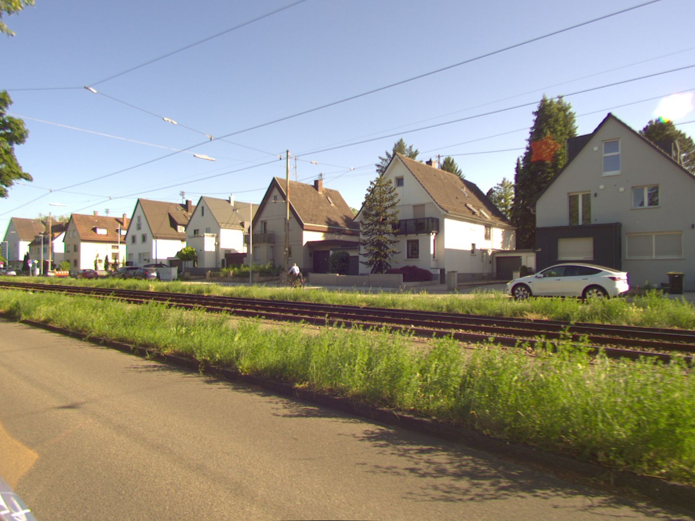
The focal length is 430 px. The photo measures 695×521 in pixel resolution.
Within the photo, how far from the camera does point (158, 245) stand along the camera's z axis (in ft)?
205

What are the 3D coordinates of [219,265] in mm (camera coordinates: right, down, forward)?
(-15343, 642, 51092)

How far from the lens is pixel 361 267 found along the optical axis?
124ft

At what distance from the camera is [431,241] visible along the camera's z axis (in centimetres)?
3261

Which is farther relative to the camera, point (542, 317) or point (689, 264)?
point (689, 264)

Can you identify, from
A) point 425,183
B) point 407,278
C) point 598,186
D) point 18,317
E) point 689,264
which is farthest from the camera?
point 425,183

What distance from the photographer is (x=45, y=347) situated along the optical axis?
874 centimetres

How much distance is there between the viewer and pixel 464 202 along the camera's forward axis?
3951cm

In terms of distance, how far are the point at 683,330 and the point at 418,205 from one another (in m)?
24.8

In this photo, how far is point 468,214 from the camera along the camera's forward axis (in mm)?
37327

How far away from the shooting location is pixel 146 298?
25.8 meters

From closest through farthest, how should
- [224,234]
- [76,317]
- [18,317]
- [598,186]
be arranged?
[76,317]
[18,317]
[598,186]
[224,234]

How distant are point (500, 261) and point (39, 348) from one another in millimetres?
37221

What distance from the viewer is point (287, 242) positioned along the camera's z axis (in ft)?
117

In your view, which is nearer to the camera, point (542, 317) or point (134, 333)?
point (134, 333)

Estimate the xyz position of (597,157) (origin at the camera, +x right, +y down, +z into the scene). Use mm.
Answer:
(14913, -5976, 26534)

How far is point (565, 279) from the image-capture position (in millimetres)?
18783

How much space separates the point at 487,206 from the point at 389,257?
1775 cm

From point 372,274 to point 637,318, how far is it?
74.3ft

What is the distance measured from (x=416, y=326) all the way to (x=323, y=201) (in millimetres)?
37593

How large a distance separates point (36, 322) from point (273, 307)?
8699 millimetres

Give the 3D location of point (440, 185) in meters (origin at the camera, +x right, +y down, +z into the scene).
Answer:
(8.13, -6.43, 38.57)

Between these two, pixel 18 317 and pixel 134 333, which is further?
pixel 18 317
